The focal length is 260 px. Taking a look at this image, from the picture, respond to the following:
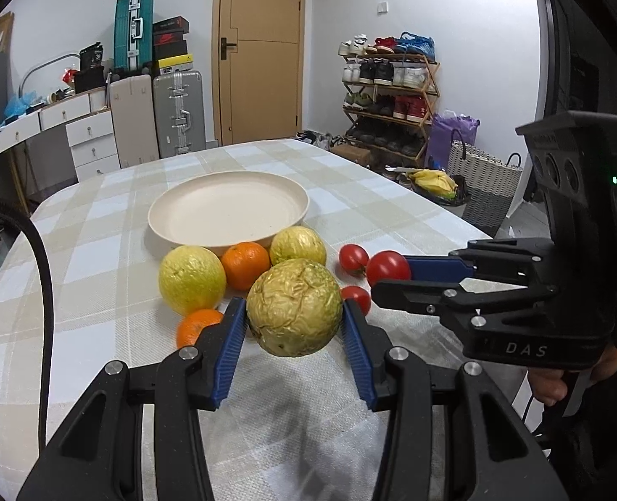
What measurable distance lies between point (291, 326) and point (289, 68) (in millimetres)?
3101

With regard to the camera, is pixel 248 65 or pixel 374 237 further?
pixel 248 65

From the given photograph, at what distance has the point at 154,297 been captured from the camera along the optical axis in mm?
226

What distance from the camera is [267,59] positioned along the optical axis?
86.49 inches

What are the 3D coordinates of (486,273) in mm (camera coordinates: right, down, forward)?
(133, 19, 160)

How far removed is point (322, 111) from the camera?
2.640 meters

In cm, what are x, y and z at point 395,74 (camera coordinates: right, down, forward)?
(64.9, -124.2, 146.5)

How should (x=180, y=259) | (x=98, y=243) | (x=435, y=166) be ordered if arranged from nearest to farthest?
(x=180, y=259)
(x=98, y=243)
(x=435, y=166)

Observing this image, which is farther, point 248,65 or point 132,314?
point 248,65

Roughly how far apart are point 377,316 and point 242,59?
9.253 ft

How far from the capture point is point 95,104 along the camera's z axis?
1241 millimetres

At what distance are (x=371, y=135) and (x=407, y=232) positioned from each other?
189.1 cm

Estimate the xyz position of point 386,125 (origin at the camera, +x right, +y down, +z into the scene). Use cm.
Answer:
(66.7, -104.2, 192.7)

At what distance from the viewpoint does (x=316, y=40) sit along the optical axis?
7.276 ft

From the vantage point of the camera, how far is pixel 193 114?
1721 mm

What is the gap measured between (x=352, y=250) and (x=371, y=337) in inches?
7.24

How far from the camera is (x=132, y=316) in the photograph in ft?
0.658

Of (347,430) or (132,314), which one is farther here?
(132,314)

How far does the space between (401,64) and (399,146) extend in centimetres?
66.7

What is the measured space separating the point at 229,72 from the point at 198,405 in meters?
2.842

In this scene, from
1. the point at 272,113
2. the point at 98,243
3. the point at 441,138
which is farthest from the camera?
the point at 272,113

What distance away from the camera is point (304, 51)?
2.343 metres

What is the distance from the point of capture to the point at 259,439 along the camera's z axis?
0.134 m
